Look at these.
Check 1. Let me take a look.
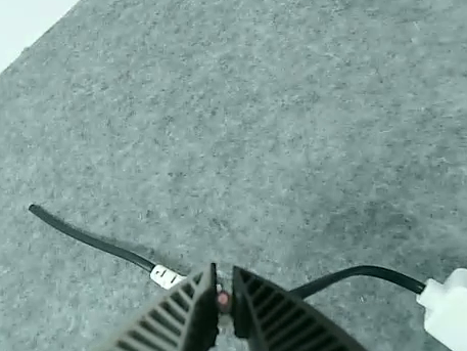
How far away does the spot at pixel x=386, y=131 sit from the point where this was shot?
21.6 centimeters.
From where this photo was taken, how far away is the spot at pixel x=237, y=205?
23.5 centimeters.
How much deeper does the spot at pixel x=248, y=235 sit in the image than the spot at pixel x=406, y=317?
Just about 3.2 centimeters.
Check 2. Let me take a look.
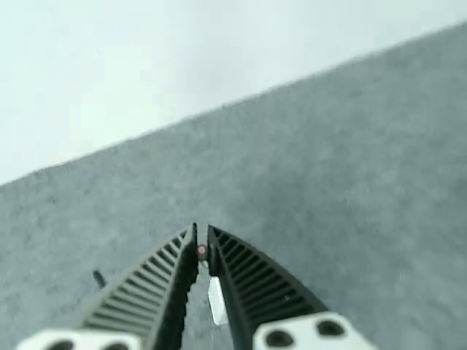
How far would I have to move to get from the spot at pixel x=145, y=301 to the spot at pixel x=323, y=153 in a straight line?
Roughly 25.4 centimeters.
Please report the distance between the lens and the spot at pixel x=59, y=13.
It's about 34.0 centimeters away.
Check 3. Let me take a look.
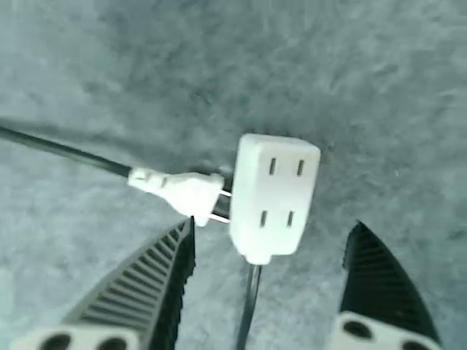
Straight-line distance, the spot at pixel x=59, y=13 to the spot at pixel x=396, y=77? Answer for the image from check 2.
Approximately 38.6 centimeters.
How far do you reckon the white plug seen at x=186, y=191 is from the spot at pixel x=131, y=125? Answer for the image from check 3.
It comes to 3.1 centimeters.
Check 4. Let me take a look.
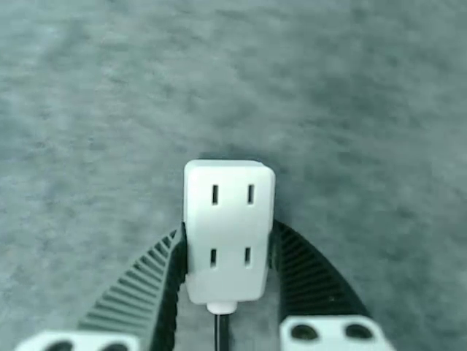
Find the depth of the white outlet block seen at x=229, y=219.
11.4 centimeters or so.
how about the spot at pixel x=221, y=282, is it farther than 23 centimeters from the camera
no
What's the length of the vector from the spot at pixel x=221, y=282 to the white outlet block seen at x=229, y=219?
It comes to 2.2 centimeters.
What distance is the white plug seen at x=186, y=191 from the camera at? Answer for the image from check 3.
The depth is 12.6 centimeters.
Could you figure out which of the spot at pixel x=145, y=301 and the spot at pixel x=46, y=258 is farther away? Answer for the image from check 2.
That's the spot at pixel x=46, y=258.
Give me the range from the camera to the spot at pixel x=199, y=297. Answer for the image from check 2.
Maybe 26.4 centimeters.
